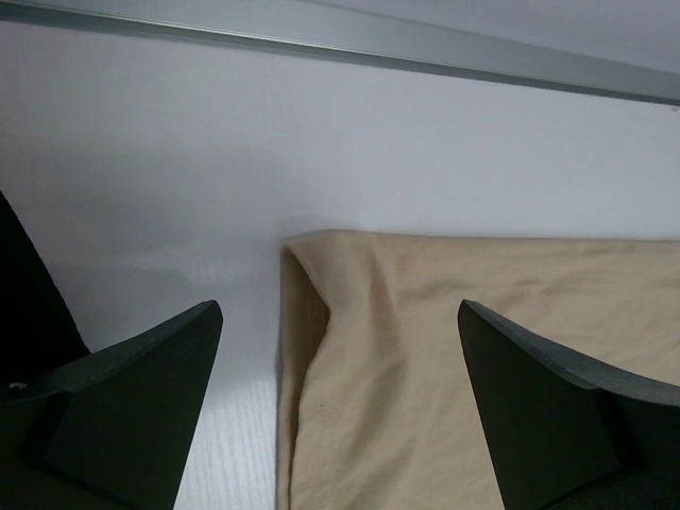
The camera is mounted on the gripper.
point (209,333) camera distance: 139 millimeters
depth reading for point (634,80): 313 millimeters
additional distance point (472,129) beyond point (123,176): 74 millimeters
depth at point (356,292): 205 millimeters
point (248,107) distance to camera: 176 millimeters
